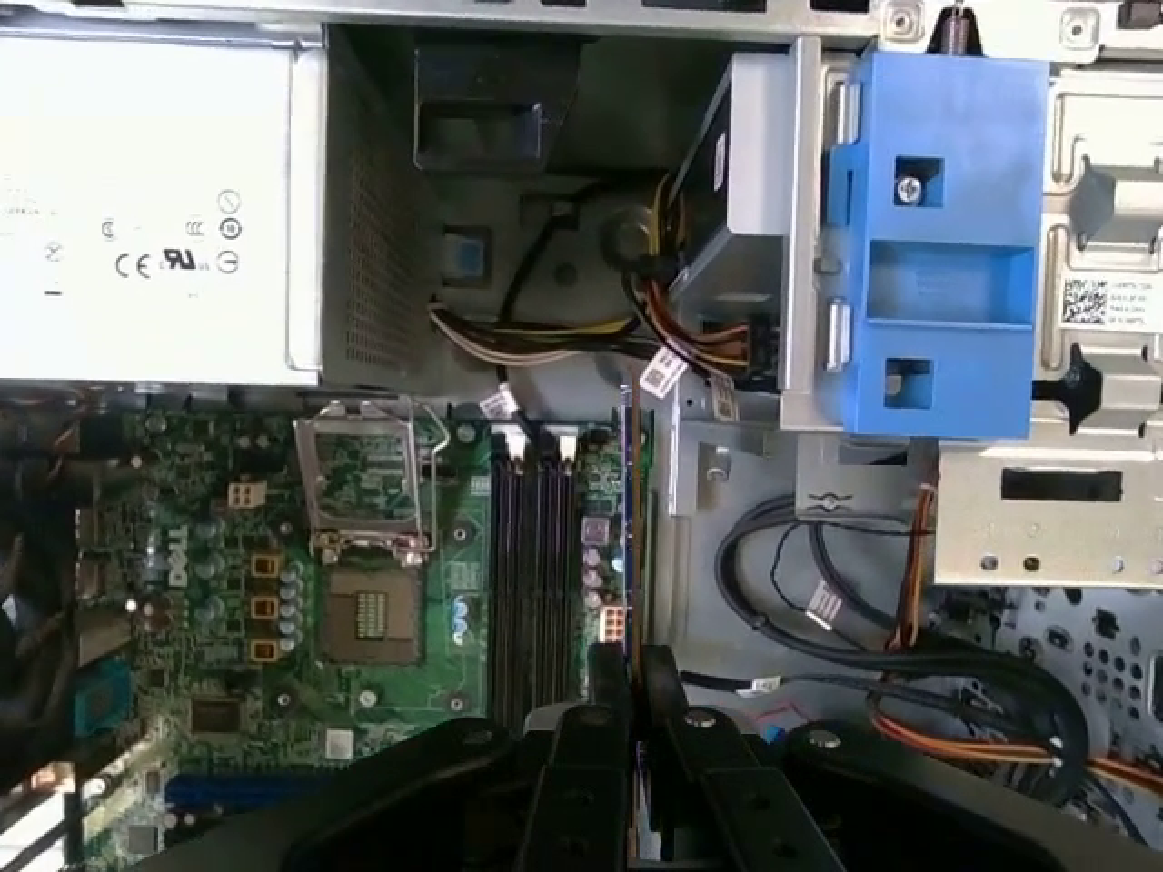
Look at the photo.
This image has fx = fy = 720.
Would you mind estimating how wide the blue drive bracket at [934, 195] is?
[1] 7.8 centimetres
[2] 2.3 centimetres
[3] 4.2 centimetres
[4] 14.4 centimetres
[3]
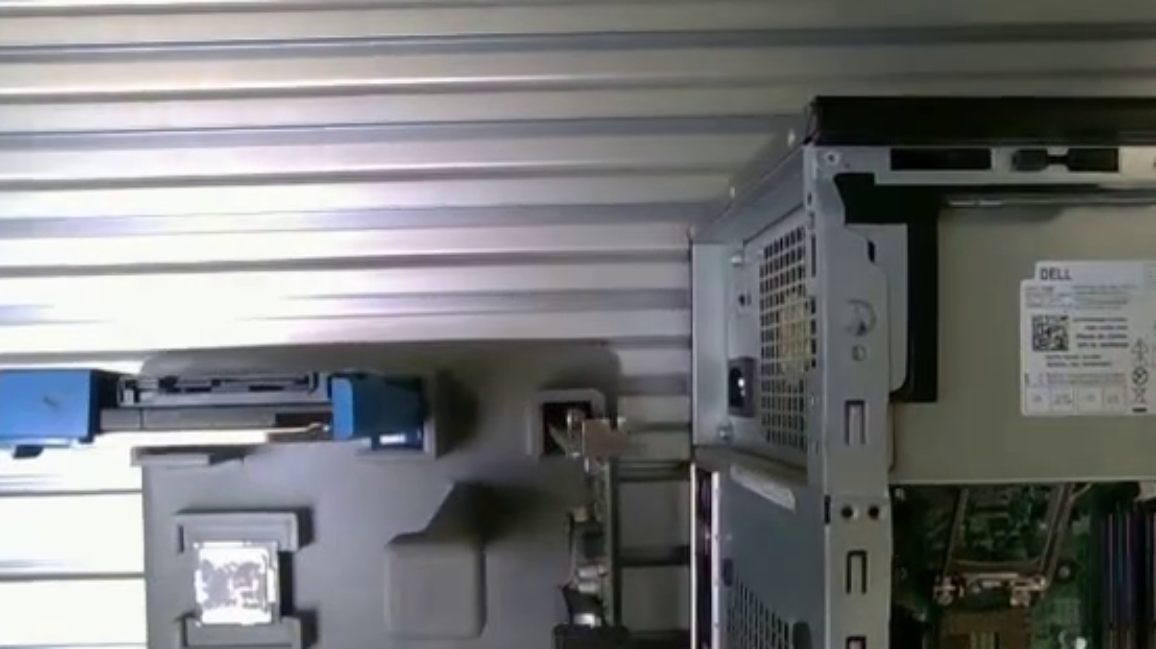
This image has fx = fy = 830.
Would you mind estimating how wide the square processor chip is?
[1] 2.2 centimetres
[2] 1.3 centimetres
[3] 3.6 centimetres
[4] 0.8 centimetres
[3]
